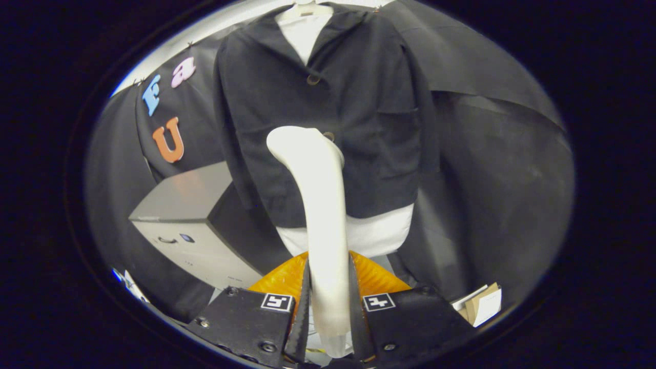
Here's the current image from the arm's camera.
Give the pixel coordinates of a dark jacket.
<328, 118>
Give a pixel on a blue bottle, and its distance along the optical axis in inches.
I can't answer that: there isn't a blue bottle in the photo.
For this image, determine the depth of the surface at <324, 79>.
8.5 inches.
